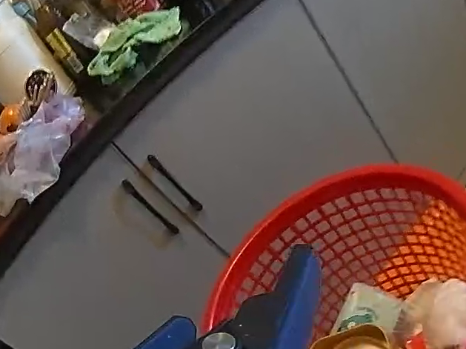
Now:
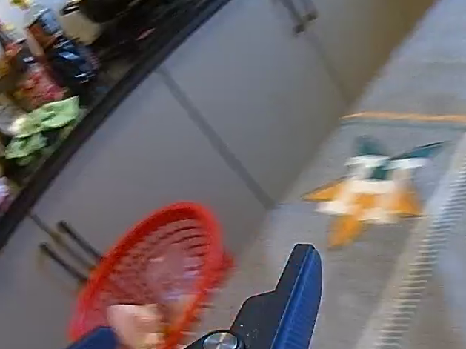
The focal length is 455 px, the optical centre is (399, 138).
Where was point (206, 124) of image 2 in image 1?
[336, 56]
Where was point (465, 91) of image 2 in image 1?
out of view
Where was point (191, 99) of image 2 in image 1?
[323, 25]
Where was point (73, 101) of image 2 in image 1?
[175, 13]
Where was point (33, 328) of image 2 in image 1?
[101, 281]
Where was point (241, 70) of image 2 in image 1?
out of view
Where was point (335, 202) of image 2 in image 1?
out of view
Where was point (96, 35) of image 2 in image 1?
out of view
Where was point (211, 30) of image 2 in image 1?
out of view
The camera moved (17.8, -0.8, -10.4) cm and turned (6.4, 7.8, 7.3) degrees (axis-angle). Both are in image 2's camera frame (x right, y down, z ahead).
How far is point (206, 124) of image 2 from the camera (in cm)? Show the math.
Same point in image 1: (336, 56)
Lens distortion: too large to triangulate
Estimated depth ≈ 93.0 cm
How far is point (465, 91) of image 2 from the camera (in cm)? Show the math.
Same point in image 1: out of view, so can't triangulate
Estimated depth ≈ 37.4 cm
